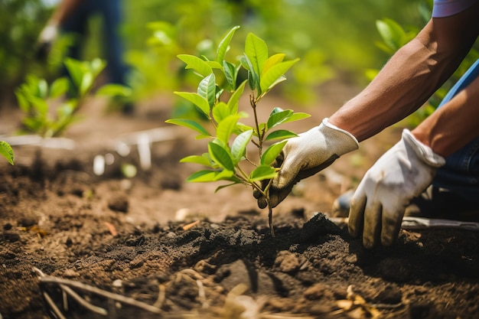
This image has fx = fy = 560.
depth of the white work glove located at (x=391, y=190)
Looks like 87.5 centimetres.
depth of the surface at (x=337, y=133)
Looks like 94.6 centimetres.
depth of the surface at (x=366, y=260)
Looks like 89.1 centimetres.
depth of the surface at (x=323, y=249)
Looks like 91.3 centimetres.
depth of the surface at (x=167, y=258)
Looks like 90.0 centimetres.
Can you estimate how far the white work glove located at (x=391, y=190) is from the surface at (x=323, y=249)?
About 14.5 centimetres.
